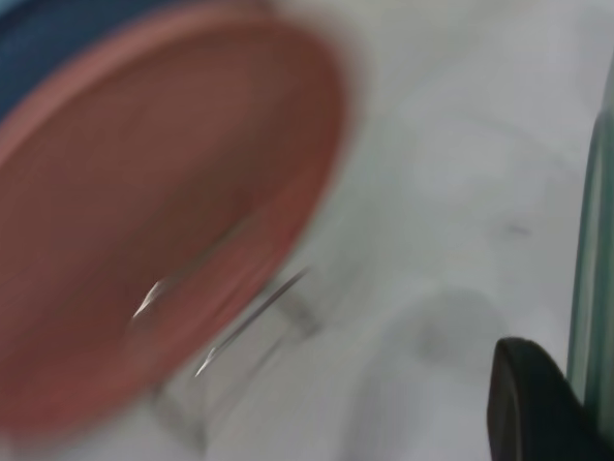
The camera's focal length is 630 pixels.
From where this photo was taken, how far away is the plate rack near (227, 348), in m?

0.34 metres.

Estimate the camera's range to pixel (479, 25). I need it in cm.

46 centimetres.

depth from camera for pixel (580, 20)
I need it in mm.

465 millimetres.

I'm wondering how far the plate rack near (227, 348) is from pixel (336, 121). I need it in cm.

14 centimetres.

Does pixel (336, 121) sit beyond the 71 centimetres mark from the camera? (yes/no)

No.

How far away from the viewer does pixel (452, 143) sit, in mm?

410 millimetres.

